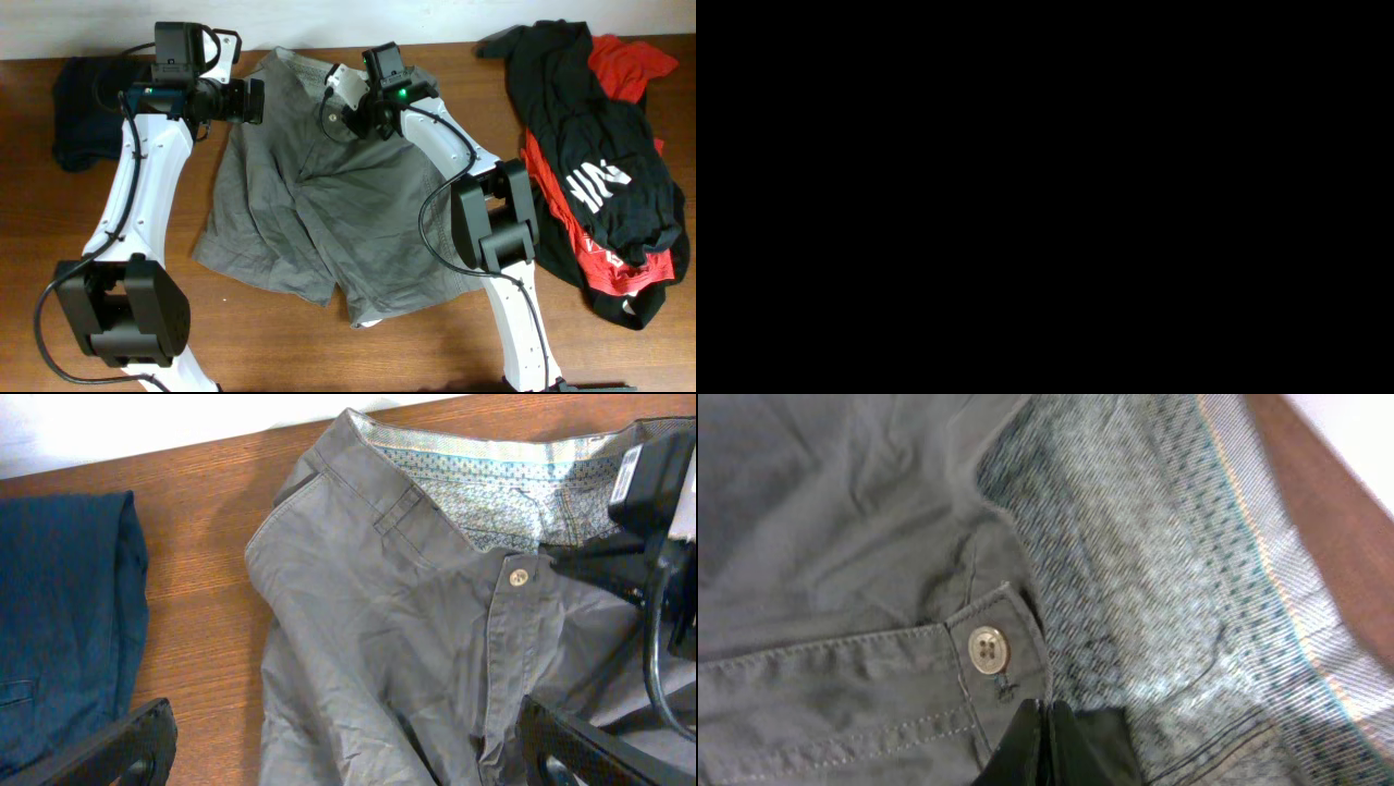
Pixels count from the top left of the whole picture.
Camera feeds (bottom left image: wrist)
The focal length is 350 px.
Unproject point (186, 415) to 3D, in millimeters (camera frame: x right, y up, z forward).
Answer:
(-143, 154, 308)

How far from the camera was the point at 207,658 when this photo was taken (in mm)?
294

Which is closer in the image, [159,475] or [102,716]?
[102,716]

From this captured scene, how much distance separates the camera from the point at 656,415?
14.24 inches

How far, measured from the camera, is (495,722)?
0.913ft

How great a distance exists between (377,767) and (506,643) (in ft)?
0.478

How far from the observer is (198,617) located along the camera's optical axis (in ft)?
0.992

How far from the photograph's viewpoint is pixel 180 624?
30.0 cm

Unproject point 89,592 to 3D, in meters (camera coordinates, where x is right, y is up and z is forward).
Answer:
(-0.190, 0.000, 0.256)

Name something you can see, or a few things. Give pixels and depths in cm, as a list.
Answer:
- stiffer waistband (457, 469): 34.1 cm

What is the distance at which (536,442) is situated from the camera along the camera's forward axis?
0.347 metres

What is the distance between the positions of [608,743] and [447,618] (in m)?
0.238

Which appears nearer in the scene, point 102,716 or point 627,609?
point 102,716

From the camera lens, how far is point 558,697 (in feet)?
0.953

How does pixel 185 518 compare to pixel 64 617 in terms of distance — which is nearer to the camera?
pixel 64 617

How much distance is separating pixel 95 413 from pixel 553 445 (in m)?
0.412

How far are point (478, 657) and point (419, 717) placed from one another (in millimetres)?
69

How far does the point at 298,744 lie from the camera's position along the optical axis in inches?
10.68
